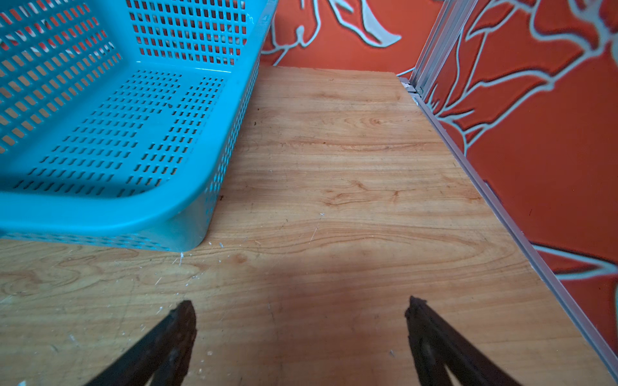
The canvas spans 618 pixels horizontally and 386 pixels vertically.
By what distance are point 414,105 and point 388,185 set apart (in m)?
0.19

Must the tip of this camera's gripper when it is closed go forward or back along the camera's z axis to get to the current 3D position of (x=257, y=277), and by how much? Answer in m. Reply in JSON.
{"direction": "forward", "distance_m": 0.076}

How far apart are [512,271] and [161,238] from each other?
0.28 m

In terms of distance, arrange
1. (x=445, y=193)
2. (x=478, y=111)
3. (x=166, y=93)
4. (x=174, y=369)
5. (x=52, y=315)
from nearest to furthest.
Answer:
1. (x=174, y=369)
2. (x=52, y=315)
3. (x=445, y=193)
4. (x=166, y=93)
5. (x=478, y=111)

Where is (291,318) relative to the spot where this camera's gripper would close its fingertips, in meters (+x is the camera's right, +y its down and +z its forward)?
(-0.006, 0.039, 0.061)

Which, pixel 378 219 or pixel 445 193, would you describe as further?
pixel 445 193

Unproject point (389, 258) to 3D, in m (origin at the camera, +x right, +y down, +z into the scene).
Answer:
(0.077, 0.059, 0.190)

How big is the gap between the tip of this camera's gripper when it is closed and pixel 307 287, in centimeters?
7.9

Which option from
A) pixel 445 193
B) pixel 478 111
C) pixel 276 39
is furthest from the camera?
pixel 276 39

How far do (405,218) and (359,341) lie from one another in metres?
0.12

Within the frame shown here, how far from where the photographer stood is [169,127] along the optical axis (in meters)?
0.26

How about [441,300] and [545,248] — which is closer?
[441,300]

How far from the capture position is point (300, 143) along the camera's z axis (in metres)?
0.27

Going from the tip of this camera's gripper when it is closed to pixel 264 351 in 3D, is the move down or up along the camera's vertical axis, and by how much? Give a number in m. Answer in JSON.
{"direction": "down", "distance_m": 0.052}

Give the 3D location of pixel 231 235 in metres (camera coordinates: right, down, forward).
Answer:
(-0.060, 0.040, 0.188)

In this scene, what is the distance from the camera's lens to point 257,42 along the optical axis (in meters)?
0.18

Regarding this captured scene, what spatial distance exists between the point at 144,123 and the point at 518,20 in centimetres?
49.5

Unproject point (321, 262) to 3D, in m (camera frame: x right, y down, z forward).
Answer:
(0.017, 0.060, 0.182)

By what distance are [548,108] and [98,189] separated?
0.49m

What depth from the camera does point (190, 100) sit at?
0.30m

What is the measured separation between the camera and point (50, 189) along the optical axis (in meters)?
0.20

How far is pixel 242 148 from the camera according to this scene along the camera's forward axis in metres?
0.25

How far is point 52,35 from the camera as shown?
0.24 m

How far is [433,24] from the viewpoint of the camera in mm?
391

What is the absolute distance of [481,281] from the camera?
185 millimetres

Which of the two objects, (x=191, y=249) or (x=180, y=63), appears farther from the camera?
(x=180, y=63)

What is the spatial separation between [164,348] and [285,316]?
0.10 m
